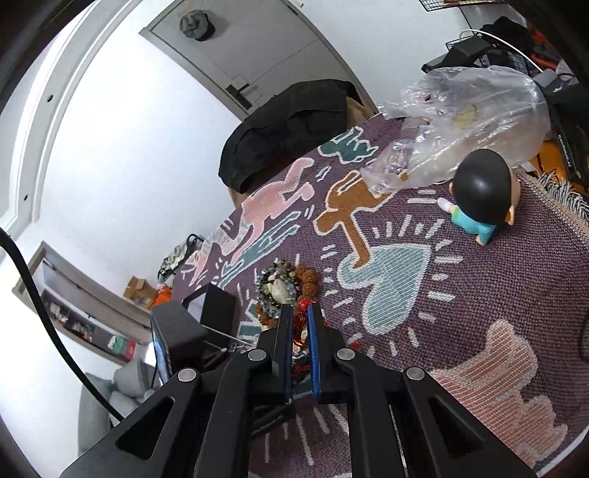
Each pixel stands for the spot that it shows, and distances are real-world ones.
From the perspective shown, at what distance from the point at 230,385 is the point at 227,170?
28.25 inches

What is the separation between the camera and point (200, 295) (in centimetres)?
39.0

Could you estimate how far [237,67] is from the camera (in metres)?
1.13

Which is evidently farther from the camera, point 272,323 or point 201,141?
point 201,141

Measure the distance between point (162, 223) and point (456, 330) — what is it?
2223 millimetres

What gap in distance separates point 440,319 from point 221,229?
528 mm

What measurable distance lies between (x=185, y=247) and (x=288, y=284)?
187.0cm

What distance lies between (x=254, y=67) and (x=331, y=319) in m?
1.68

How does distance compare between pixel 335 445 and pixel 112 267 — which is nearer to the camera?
pixel 335 445

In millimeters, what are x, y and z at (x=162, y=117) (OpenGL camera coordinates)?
(-1025, 1023, -1252)

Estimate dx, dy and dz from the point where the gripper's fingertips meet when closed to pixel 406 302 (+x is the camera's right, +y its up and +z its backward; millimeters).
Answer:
(104, -11, -69)

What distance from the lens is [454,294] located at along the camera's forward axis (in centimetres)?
16.7

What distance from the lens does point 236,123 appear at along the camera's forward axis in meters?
1.43

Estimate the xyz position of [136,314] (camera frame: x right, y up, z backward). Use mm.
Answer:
(-2071, -787, -2283)

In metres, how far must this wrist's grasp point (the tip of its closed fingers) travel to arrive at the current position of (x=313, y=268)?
0.18

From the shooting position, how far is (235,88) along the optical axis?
4.070ft

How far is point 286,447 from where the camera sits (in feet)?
0.58

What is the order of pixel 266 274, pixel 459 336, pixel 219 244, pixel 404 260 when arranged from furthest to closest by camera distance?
pixel 219 244 → pixel 266 274 → pixel 404 260 → pixel 459 336

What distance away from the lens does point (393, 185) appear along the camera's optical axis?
0.797ft

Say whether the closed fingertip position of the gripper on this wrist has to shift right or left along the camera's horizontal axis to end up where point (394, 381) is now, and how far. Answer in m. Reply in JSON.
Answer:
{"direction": "right", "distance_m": 0.032}

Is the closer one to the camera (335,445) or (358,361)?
(358,361)

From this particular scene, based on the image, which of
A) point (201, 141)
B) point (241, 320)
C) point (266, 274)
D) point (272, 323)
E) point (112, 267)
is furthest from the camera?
point (112, 267)

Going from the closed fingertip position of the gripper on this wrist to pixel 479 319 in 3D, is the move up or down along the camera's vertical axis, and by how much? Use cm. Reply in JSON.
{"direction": "down", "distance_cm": 1.9}

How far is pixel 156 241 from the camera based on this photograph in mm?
1942

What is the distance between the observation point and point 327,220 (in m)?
0.35

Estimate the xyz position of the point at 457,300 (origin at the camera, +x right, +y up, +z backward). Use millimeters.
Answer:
(141, -42, -162)

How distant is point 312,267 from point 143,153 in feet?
6.11
